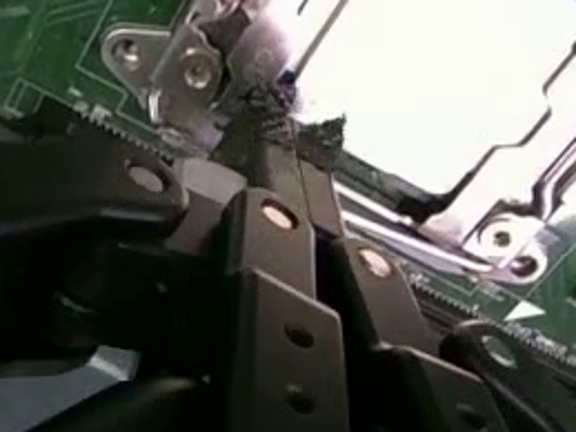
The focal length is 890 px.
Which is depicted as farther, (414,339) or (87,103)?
(87,103)

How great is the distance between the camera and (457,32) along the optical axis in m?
0.156

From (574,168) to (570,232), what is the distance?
0.061 ft

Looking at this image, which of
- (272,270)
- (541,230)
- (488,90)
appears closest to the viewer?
(272,270)

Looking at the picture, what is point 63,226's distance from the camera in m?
0.097

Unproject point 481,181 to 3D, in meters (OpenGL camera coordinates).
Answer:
(0.037, 0.007, -0.173)

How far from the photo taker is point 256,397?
8.0 cm

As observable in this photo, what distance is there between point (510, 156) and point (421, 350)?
0.071m

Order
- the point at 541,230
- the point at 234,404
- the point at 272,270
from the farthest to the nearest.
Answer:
the point at 541,230
the point at 272,270
the point at 234,404

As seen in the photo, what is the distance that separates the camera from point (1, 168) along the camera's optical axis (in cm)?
9.8

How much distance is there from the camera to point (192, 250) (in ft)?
0.364

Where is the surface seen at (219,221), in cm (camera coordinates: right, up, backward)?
(-1.0, -0.1, -12.1)

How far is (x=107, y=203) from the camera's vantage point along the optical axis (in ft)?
0.336

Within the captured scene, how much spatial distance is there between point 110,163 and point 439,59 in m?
0.071

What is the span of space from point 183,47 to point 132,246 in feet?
0.202

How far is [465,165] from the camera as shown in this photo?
0.559ft

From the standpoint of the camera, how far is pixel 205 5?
153mm

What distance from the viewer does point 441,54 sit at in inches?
6.21

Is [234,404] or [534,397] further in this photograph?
[534,397]

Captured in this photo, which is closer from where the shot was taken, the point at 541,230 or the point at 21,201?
the point at 21,201

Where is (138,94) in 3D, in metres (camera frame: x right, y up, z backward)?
(-0.028, 0.023, -0.165)
